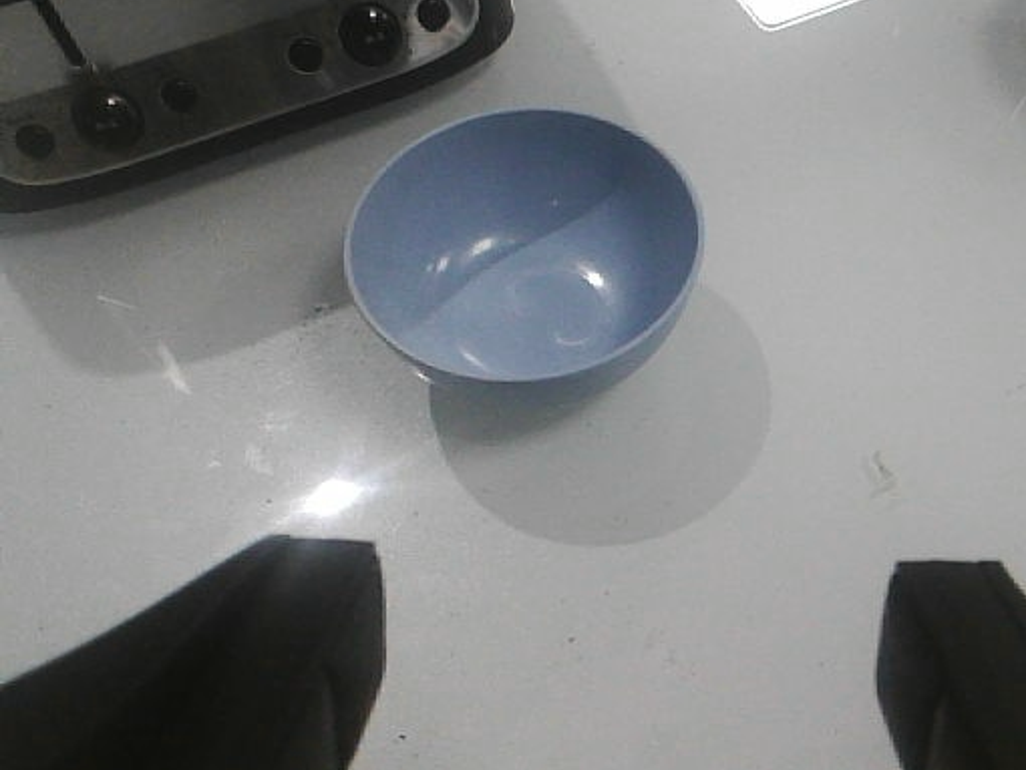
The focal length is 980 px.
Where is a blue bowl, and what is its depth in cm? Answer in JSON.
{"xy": [526, 244], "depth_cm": 43.3}
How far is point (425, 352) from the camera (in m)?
0.408
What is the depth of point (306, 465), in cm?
38.4
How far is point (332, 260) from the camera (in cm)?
43.9
